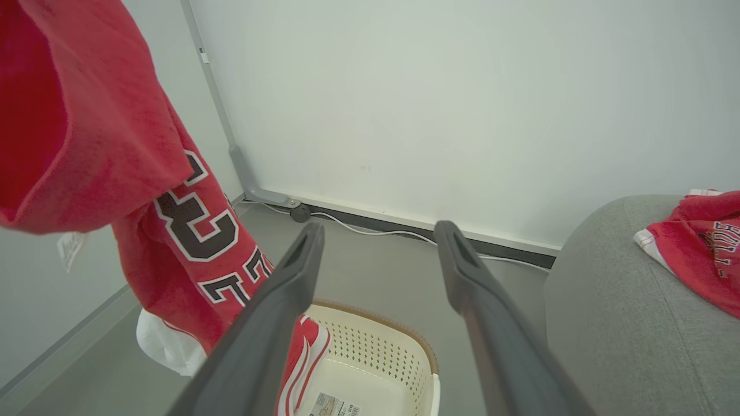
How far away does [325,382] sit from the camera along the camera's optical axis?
48.2 centimetres

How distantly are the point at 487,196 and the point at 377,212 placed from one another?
0.275m

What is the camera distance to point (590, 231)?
39.3 cm

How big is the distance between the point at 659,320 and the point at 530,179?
0.370 m

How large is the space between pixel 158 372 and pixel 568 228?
0.850 metres

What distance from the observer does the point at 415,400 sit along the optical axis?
0.418 meters

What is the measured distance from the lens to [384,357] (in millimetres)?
465

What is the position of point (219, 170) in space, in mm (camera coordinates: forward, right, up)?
(761, -405, 98)

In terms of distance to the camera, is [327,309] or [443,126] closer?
[327,309]

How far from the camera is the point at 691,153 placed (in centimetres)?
44.1

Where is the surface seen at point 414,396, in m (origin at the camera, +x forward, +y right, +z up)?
(0.427, 0.067, -0.288)

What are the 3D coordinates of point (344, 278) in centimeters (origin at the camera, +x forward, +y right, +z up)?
(66.1, -6.1, -16.6)

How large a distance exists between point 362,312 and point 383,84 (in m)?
0.434

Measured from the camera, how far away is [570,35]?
1.388 ft

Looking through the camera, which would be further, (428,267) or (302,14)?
(428,267)

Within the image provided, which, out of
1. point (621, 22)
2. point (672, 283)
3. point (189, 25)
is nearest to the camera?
point (672, 283)

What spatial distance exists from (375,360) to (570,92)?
55.2 centimetres

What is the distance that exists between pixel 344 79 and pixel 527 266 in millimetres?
582

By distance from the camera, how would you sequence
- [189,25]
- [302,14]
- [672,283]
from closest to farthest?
1. [672,283]
2. [302,14]
3. [189,25]

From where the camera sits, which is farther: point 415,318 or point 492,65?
point 415,318

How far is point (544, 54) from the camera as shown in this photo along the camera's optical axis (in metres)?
0.449

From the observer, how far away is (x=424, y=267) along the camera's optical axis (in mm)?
671

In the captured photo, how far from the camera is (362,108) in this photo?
2.026 ft
